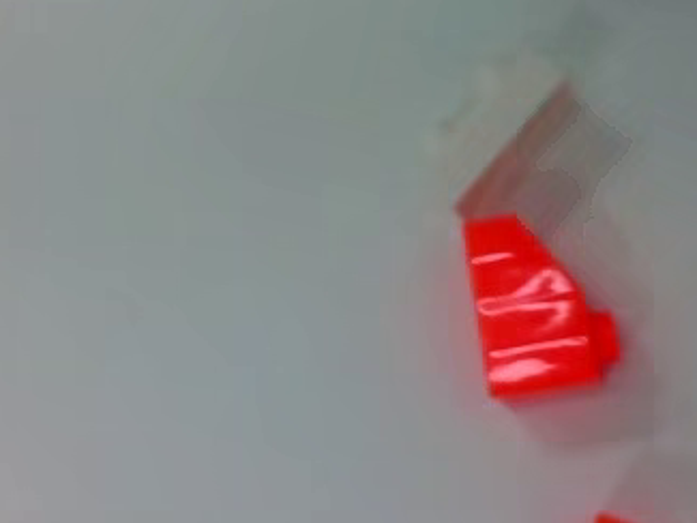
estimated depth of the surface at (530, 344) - 23 centimeters.
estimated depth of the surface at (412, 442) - 25 centimeters.
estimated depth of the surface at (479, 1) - 26 centimeters.
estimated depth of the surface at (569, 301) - 23 centimeters.
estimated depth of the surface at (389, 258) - 25 centimeters.
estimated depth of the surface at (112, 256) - 27 centimeters.
